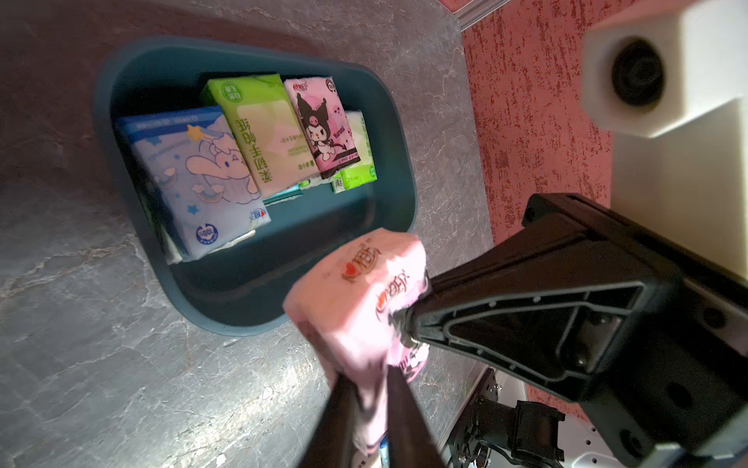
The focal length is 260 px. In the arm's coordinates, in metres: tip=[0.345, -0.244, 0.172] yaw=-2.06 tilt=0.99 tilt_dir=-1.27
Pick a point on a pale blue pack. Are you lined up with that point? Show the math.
Pale blue pack: pixel (195, 178)
Going straight down, the gripper lands at: (371, 381)
Gap right in the picture ≈ -0.040 m
Gap up in the picture ≈ 0.085 m
Picture right, in the arm's axes = (cos(yaw), sin(yaw)) = (cos(-2.06), sin(-2.06)) = (-0.470, -0.883)
Picture up, in the arm's axes = (-sin(yaw), cos(yaw)) = (0.883, -0.470)
Move = gap right × picture right + gap up × picture up = -0.040 × (-0.470, -0.883) + 0.085 × (0.883, -0.470) = (0.094, -0.005) m
Goal = tip + move = (0.345, -0.244) + (0.094, -0.005) = (0.439, -0.249) m
Distance to move = √(0.094² + (-0.005)²) = 0.094 m
Lined up (within 0.02 m)? 0.094 ≥ 0.02, so no
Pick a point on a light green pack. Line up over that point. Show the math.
Light green pack: pixel (262, 129)
Going straight down, the gripper lands at: (371, 381)
Gap right in the picture ≈ -0.004 m
Gap up in the picture ≈ 0.128 m
Picture right, in the arm's axes = (cos(yaw), sin(yaw)) = (cos(-2.06), sin(-2.06)) = (-0.470, -0.883)
Picture up, in the arm's axes = (-sin(yaw), cos(yaw)) = (0.883, -0.470)
Move = gap right × picture right + gap up × picture up = -0.004 × (-0.470, -0.883) + 0.128 × (0.883, -0.470) = (0.115, -0.057) m
Goal = tip + move = (0.345, -0.244) + (0.115, -0.057) = (0.460, -0.301) m
Distance to move = √(0.115² + (-0.057)²) = 0.128 m
Lined up already (within 0.02 m)? 0.128 ≥ 0.02, so no
